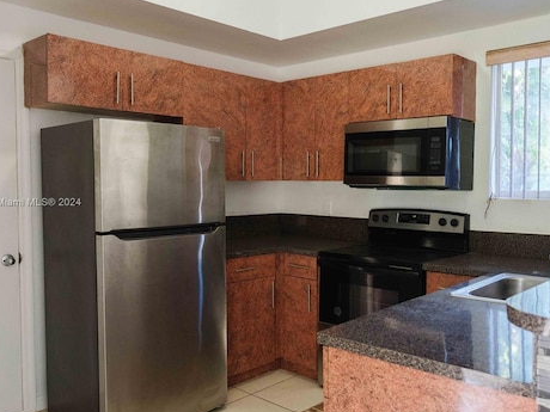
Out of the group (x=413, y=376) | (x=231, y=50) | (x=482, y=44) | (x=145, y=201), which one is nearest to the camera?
(x=413, y=376)

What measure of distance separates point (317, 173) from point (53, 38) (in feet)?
6.03

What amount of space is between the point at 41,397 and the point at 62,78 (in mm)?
1835

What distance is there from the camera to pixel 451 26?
3083mm

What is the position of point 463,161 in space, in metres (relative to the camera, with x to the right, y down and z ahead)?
(1.15, -0.27, 3.03)

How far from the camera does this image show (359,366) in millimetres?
1389

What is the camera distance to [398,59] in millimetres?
3494

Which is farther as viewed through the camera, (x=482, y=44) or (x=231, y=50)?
(x=231, y=50)

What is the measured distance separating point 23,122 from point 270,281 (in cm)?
177

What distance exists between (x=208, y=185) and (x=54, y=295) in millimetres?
1052

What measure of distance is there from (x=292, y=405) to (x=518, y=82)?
236 cm

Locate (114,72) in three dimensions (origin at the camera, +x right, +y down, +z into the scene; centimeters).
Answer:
(-90, -75, 291)

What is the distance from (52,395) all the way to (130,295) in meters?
0.94

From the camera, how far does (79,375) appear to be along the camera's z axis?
2715mm

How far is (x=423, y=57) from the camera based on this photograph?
10.7ft

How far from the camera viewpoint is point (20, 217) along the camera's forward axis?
2987 millimetres

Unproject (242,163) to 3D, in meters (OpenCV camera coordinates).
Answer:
(-0.23, -0.31, 3.66)

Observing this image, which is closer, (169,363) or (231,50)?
(169,363)

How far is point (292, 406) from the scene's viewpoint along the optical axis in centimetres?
303

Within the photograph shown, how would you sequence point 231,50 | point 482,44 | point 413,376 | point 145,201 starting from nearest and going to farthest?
1. point 413,376
2. point 145,201
3. point 482,44
4. point 231,50

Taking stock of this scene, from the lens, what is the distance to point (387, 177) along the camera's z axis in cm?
313

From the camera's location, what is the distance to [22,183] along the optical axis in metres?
2.98

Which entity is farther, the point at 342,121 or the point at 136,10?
the point at 342,121
